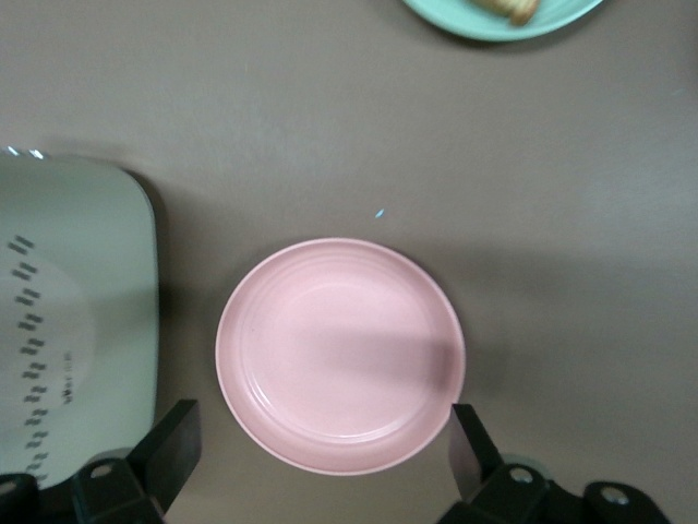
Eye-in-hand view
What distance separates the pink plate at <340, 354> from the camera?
0.357 metres or so.

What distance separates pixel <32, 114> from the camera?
0.343 metres or so.

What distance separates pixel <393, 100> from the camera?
0.326 metres or so.

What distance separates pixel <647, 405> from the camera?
0.351 metres or so.

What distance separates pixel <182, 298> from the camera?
0.361 metres or so.

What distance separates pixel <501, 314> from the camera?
0.347 metres or so.

